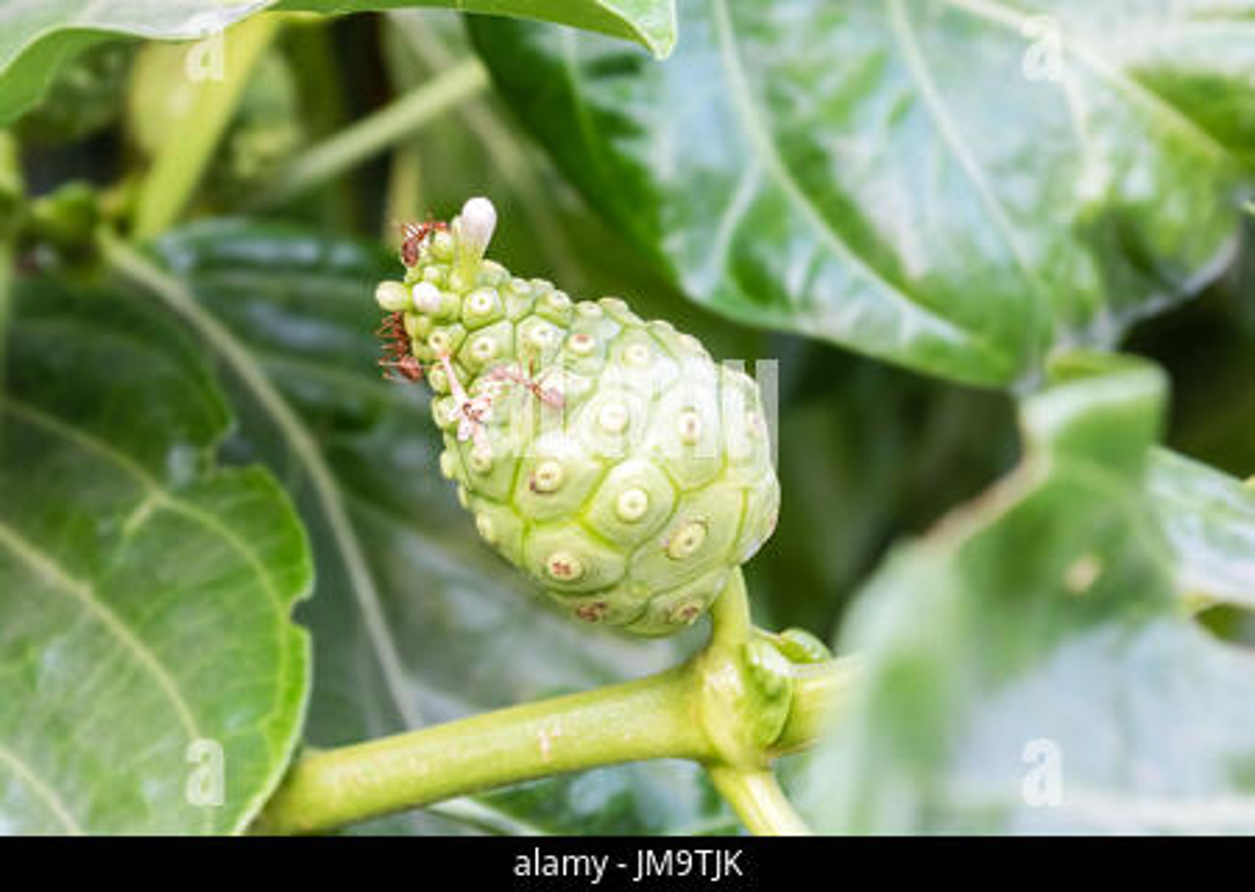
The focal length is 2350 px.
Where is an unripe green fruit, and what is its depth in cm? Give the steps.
Pixel: (589, 439)
Edge pixels: (422, 255), (723, 583)
Size in the image = sqrt((723 - 422)**2 + (583 - 255)**2) = 445 px
Physical size ~ 4.3 cm
Depth = focal length * physical size / size in the image = 2350 * 4.3 / 445 = 22.7 cm
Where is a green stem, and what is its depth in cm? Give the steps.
Pixel: (556, 748)
Edge pixels: (271, 798), (846, 687)
Size in the image = sqrt((846 - 271)**2 + (798 - 687)**2) = 586 px
Physical size ~ 6.0 cm
Depth = focal length * physical size / size in the image = 2350 * 6.0 / 586 = 24.1 cm
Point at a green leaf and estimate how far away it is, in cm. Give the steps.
Pixel: (402, 536)
Edge pixels: (207, 224), (603, 832)
Size in the image = sqrt((603 - 207)**2 + (832 - 224)**2) = 726 px
Physical size ~ 10.3 cm
Depth = focal length * physical size / size in the image = 2350 * 10.3 / 726 = 33.3 cm
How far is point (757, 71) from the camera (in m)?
0.313
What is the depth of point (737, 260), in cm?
30.9
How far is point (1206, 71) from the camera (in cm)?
30.6
